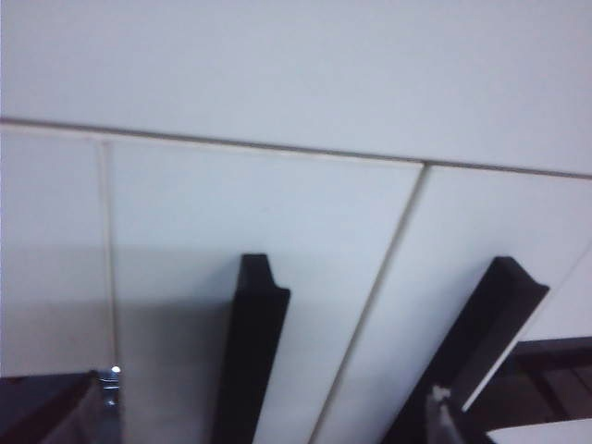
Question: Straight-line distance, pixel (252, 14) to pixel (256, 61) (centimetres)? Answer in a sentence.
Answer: The real-world distance between pixel (252, 14) and pixel (256, 61) is approximately 0.8 cm.

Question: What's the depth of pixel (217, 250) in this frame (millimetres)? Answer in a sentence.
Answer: The camera sees pixel (217, 250) at a depth of 97 mm.

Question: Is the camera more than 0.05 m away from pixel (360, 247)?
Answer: Yes

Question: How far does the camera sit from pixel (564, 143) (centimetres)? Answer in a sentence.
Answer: The z-distance from the camera to pixel (564, 143) is 10.5 cm.

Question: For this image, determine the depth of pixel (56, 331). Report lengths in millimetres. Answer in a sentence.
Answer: From the viewpoint of this photo, pixel (56, 331) is 103 mm away.

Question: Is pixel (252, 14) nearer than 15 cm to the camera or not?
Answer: Yes

